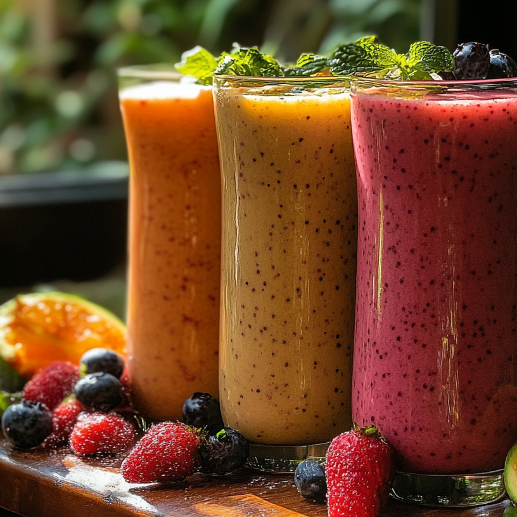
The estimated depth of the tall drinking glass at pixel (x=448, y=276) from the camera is 20.5 in.
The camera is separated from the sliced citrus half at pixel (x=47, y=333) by 26.5 in.
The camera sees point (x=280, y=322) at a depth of 22.2 in.
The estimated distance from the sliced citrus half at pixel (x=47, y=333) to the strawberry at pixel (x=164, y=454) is 5.7 in.
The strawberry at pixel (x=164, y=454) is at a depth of 21.6 in.
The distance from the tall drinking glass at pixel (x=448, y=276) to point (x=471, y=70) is 3.0 in.
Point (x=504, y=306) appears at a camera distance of 20.7 in.
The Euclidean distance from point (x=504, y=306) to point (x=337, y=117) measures 3.8 in.
